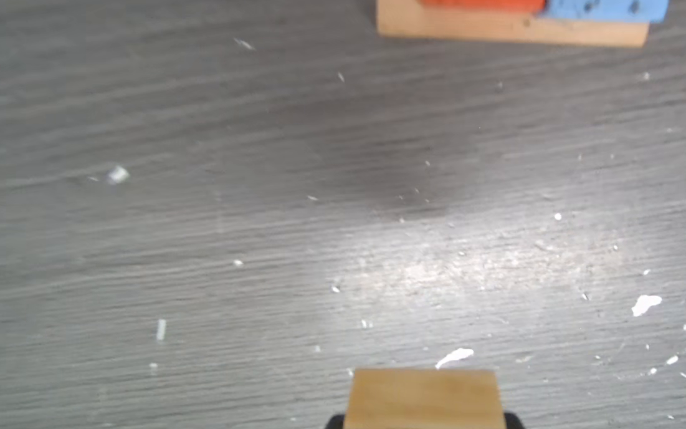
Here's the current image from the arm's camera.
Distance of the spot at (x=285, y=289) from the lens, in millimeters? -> Approximately 162mm.
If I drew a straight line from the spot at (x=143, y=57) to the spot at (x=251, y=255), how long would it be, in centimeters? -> About 6.8cm.
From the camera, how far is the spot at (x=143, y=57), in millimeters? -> Roughly 141mm.
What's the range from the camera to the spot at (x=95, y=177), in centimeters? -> Close to 15.8cm.
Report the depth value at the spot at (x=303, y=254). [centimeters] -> 15.6cm, roughly.
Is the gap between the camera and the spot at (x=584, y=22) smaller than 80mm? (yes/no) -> no
